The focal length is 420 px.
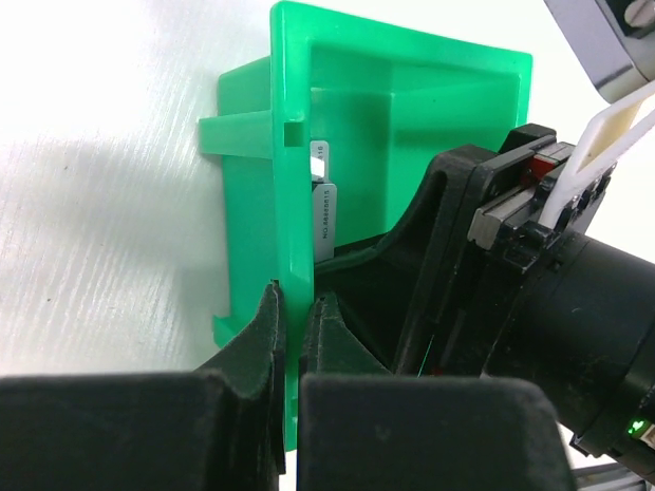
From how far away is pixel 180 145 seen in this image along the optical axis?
0.18 meters

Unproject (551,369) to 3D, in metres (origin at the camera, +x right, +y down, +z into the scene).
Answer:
(0.063, 0.035, 0.114)

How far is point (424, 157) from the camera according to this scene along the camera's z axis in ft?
0.73

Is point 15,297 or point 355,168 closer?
point 15,297

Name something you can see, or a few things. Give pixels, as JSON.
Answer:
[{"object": "green bin", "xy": [409, 85]}]

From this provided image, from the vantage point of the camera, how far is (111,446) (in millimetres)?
30

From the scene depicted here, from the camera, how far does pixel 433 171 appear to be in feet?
0.37

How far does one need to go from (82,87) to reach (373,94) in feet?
0.44

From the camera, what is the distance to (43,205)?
15.6 centimetres

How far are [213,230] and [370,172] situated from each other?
92 mm

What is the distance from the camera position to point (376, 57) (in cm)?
13.5

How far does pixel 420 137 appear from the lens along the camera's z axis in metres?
0.22

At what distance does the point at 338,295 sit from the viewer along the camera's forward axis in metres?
0.17

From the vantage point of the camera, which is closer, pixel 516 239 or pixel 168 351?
pixel 516 239

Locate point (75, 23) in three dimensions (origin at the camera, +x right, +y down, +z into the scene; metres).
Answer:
(-0.092, -0.081, 0.150)

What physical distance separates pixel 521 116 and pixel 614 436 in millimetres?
128

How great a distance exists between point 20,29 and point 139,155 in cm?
5.5

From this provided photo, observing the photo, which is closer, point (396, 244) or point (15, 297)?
point (396, 244)
